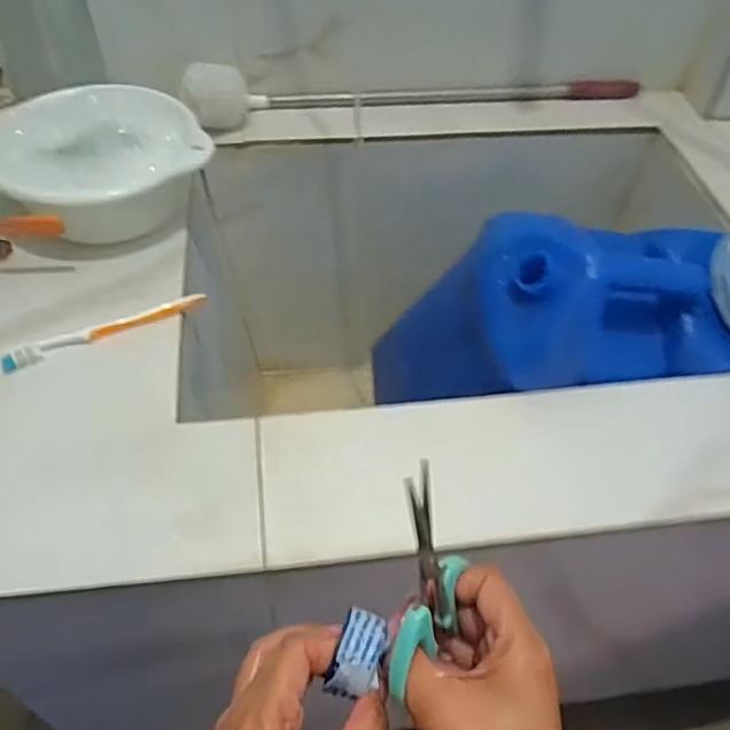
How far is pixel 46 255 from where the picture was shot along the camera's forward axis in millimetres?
676

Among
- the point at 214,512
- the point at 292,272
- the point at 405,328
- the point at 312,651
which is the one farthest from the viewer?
the point at 292,272

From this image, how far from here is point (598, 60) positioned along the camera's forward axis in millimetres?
870

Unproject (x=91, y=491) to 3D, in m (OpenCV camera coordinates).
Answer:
(-0.214, 0.099, 0.522)

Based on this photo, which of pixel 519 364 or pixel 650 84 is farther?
pixel 650 84

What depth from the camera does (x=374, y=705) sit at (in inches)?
11.74

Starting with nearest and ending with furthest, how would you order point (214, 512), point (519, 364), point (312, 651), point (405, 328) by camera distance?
point (312, 651)
point (214, 512)
point (519, 364)
point (405, 328)

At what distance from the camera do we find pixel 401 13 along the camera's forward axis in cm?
84.5

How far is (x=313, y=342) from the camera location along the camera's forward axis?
3.548 ft

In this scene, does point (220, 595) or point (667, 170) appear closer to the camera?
point (220, 595)

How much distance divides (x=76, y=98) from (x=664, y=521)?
0.703 metres

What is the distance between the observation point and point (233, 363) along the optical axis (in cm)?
106.2

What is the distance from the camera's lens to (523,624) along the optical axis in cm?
29.7

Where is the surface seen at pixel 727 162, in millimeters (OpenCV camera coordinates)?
(434, -243, 799)

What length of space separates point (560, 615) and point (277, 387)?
63.1cm

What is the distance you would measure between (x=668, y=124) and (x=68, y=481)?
2.616ft

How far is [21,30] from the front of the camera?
2.300 feet

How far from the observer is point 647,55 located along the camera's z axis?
2.839 ft

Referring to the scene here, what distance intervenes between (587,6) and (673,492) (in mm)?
642

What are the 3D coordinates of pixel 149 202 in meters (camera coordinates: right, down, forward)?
(-0.229, -0.173, 0.710)

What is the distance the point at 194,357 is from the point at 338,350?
1.468 feet

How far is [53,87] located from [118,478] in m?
0.480
